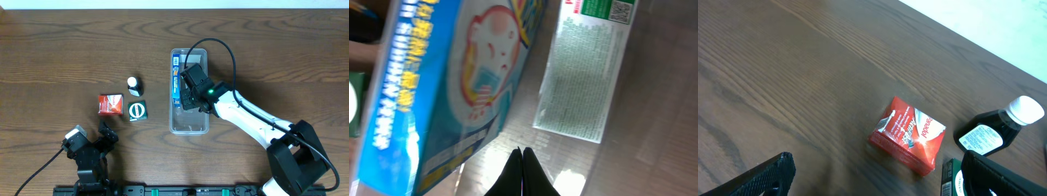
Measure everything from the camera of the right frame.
How far are you from the red box seen at <908, 135>? Measure from the fingertips. (Unit: centimeters)

Something like 13.1 cm.

Do you know how far the fingertips are from the bottle seen at <995, 130>, in centimeters?

Looks like 20.0 cm.

